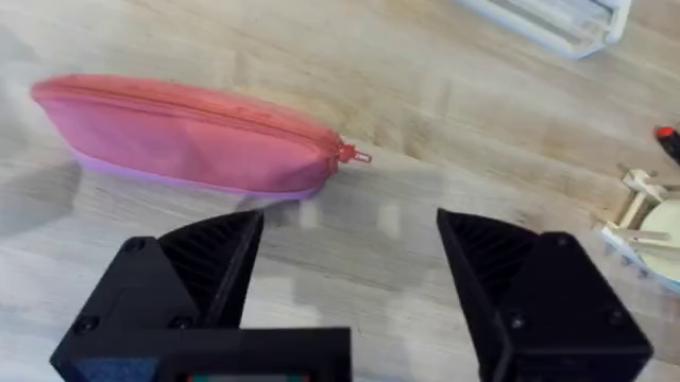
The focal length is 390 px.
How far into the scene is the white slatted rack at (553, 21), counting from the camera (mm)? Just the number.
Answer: 412
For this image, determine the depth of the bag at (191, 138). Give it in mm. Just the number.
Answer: 278
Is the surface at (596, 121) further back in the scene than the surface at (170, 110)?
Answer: Yes
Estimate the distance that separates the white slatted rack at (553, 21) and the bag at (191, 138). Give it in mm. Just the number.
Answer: 383
